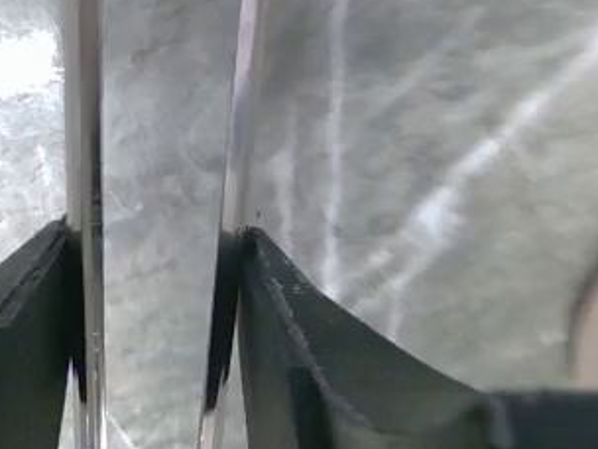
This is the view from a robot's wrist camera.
[INFO] farthest of the spot at pixel x=339, y=48 and the spot at pixel x=437, y=190: the spot at pixel x=437, y=190
[INFO] the spot at pixel x=276, y=10 z distance from camera: 0.169 m
[INFO] range the spot at pixel x=97, y=4 to the spot at pixel x=276, y=10: 0.040 m
[INFO] camera-to-spot at pixel x=103, y=125 distance: 0.179 m
[INFO] the spot at pixel x=339, y=172-the spot at pixel x=97, y=4 closer to camera: the spot at pixel x=97, y=4
[INFO] the spot at pixel x=130, y=197 camera distance: 0.192 m
